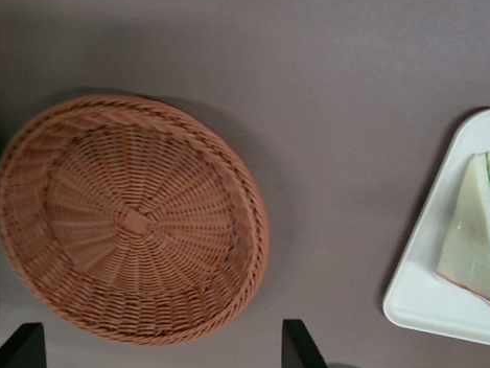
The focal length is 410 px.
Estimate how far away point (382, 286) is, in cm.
47.4
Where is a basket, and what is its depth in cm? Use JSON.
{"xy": [132, 219], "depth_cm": 45.8}
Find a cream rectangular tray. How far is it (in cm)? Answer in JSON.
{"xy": [421, 302], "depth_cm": 47.3}
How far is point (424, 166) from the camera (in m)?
0.410
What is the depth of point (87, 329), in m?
0.478
